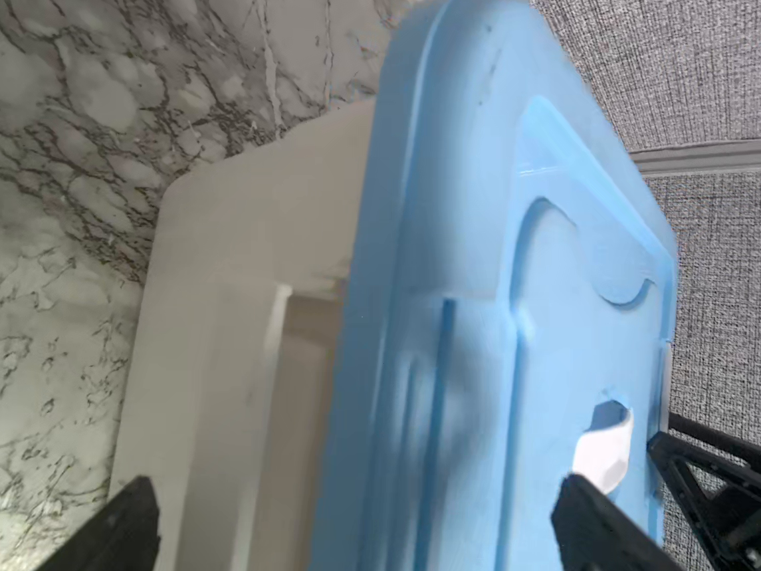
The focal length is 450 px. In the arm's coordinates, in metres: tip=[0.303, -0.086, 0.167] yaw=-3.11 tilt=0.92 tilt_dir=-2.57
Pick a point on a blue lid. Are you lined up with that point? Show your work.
Blue lid: at (511, 291)
Where the gripper would land if it went straight down: (351, 505)
Offset right in the picture ≈ 0.048 m
Offset up in the picture ≈ 0.038 m
Picture right, in the arm's axes = (cos(yaw), sin(yaw)) = (cos(-3.11), sin(-3.11)) = (-1.000, -0.032)
Picture up, in the arm's axes = (-sin(yaw), cos(yaw)) = (0.032, -1.000)
Move = offset right × picture right + offset up × picture up = 0.048 × (-1.000, -0.032) + 0.038 × (0.032, -1.000) = (-0.047, -0.040) m
Target = tip + move = (0.303, -0.086) + (-0.047, -0.040) = (0.256, -0.126) m
Length of the move = √((-0.047)² + (-0.040)²) = 0.062 m
Lined up (within 0.02 m)? 0.062 ≥ 0.02, so no
